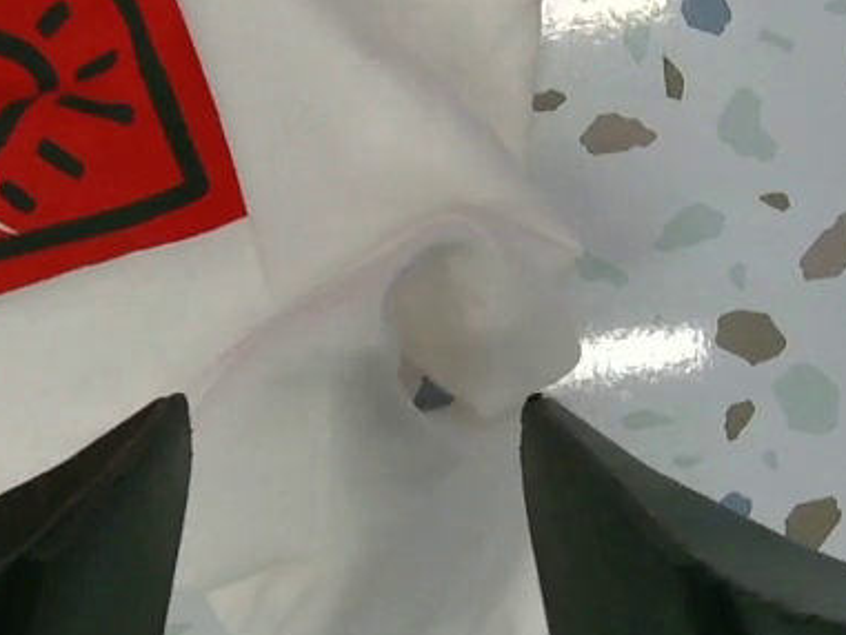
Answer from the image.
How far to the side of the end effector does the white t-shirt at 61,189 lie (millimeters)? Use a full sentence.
Taken left-right from the claw, the white t-shirt at 61,189 is located 86 millimeters to the left.
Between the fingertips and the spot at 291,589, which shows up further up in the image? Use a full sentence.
The fingertips are further up in the image.
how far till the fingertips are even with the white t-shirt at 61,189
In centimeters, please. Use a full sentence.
The approach depth from the fingertips to the white t-shirt at 61,189 is about 10.7 centimeters.
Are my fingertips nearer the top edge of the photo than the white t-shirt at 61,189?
No.
